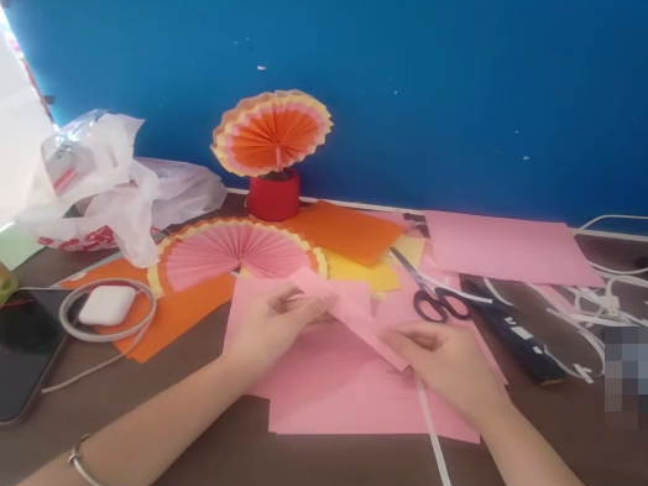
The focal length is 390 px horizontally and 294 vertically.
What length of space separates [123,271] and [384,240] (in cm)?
32.6

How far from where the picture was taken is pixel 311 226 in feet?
1.755

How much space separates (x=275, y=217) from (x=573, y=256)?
0.408m

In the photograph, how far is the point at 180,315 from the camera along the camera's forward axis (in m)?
0.408

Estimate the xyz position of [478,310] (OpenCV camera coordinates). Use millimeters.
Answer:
(171, 98, 464)

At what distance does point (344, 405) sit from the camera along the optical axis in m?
0.363

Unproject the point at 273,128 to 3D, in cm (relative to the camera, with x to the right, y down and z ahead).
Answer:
(-5.4, -16.0, 39.6)

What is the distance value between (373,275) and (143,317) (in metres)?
0.261

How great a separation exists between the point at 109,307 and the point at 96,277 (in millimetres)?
65

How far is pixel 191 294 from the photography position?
0.428 metres

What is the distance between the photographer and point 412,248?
533 mm

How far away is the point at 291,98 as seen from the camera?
0.382 metres

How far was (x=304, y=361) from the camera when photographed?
38.5 cm

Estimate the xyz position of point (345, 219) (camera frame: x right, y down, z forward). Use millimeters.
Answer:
(29, -45, 558)

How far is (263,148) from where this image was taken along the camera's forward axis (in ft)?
1.384

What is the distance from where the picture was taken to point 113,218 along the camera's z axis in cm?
40.2
